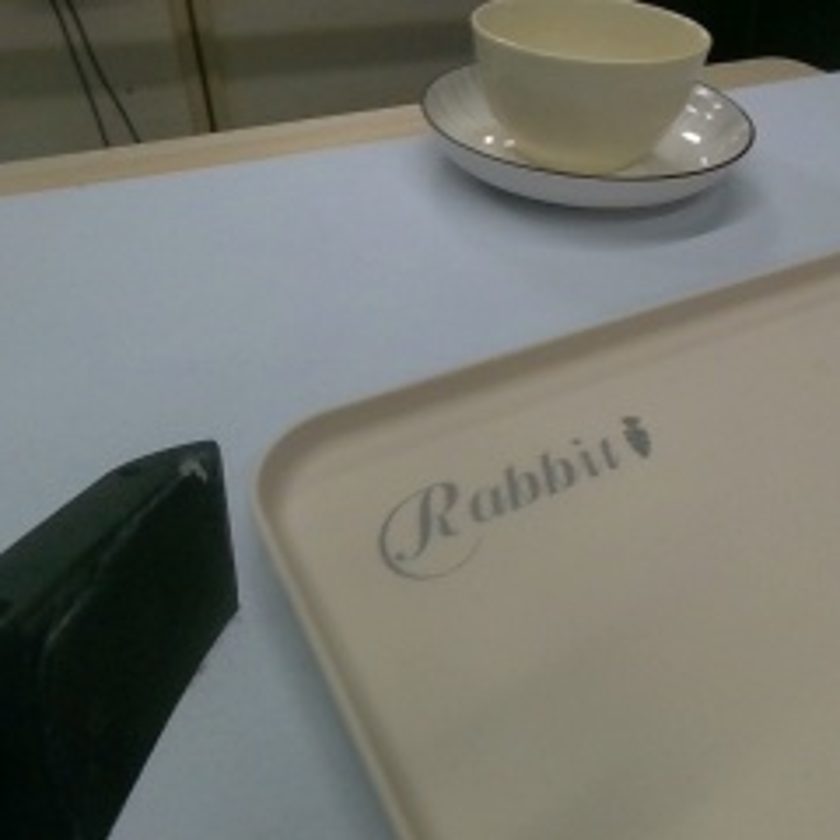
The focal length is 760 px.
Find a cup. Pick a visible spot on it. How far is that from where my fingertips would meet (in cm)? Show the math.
Where the fingertips would meet: at (569, 470), depth ≈ 11.4 cm
Cup: at (621, 71), depth ≈ 34.5 cm
Ahead = object depth - fingertip depth = 34.5 - 11.4 = 23.1 cm
Right of the fingertips ≈ 4.4 cm
Down from the fingertips ≈ -16.6 cm
Distance = √(ahead² + right² + down²) = √(23.1² + 4.4² + (-16.6)²) = 28.8 cm
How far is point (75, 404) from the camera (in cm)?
26.3
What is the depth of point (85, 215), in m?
0.358
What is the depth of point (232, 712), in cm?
18.6
